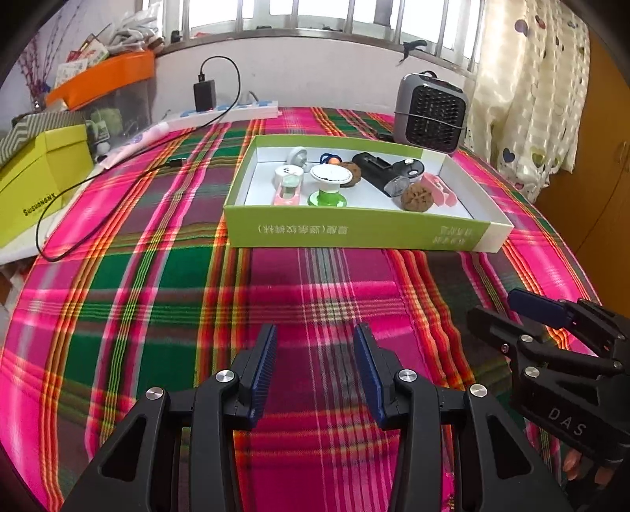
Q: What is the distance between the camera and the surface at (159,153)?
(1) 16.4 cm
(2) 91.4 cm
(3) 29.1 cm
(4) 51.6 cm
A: (3)
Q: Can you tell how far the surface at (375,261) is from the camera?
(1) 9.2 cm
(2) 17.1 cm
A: (2)
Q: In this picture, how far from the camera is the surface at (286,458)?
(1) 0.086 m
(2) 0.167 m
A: (1)
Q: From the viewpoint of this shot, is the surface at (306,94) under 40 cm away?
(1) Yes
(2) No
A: (2)
